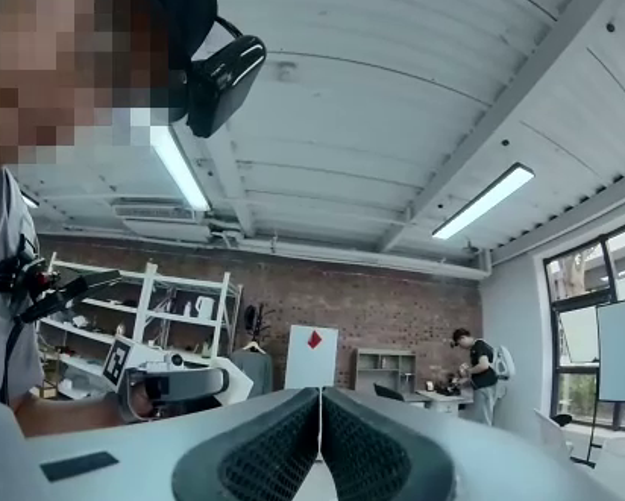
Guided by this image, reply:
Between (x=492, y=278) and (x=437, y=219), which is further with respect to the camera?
(x=492, y=278)

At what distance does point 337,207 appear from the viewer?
272.9 centimetres

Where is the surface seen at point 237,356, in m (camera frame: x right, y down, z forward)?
(-0.835, 1.142, 2.311)

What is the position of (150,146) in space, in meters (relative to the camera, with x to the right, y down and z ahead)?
(-1.574, -1.053, 1.955)

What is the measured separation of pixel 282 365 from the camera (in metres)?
2.82

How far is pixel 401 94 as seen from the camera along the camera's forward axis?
1.36 metres

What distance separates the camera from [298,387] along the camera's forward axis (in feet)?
7.21

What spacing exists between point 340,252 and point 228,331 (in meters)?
1.80

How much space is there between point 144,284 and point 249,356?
1528mm

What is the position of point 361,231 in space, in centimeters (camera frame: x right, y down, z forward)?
(69.4, -27.4, 323.3)

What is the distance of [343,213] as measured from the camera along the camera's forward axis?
2.55m

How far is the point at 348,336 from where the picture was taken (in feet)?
9.91

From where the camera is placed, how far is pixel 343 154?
194.9cm

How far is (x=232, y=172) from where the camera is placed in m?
2.17

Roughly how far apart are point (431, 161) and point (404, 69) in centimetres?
88.3

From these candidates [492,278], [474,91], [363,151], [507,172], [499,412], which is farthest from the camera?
[492,278]

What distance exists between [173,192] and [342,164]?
81.91 inches

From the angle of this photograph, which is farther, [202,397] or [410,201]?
[410,201]

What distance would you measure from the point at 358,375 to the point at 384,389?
0.88 meters

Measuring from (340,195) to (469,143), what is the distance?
135.9 centimetres

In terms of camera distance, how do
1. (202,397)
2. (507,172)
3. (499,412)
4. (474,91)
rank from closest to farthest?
(202,397), (474,91), (507,172), (499,412)

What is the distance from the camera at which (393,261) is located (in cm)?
310.3

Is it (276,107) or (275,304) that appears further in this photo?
(275,304)
